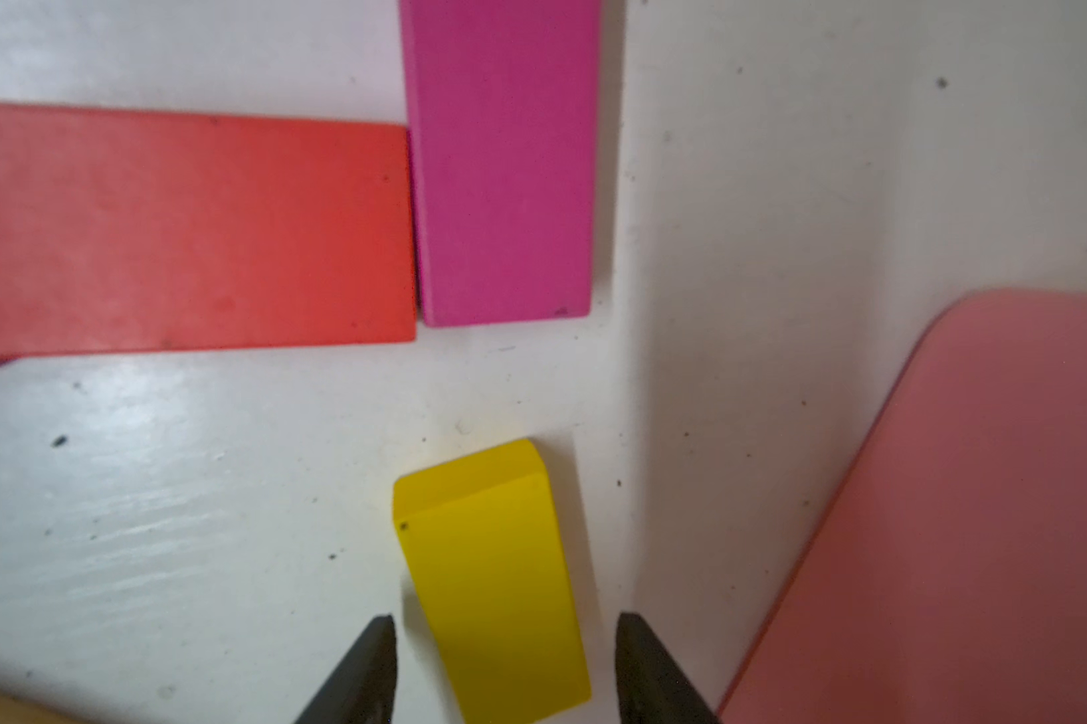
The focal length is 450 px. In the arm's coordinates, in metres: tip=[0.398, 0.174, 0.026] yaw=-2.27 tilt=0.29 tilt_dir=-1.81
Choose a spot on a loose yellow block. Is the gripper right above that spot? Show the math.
Loose yellow block: at (495, 587)
Going straight down, the gripper lands at: (500, 647)
Gap right in the image ≈ -0.001 m
Gap up in the image ≈ 0.016 m
Image right, in the arm's axes = (cos(yaw), sin(yaw)) = (cos(-2.27), sin(-2.27)) = (-0.644, -0.765)
Image up, in the arm's axes = (-sin(yaw), cos(yaw)) = (0.765, -0.644)
Move = gap right · image right + gap up · image up = -0.001 · (-0.644, -0.765) + 0.016 · (0.765, -0.644) = (0.013, -0.010) m
New position = tip + move = (0.398, 0.174) + (0.013, -0.010) = (0.411, 0.164) m
Distance to move = √(0.013² + (-0.010)²) = 0.016 m
Lined up (within 0.02 m)? 0.016 < 0.02, so yes
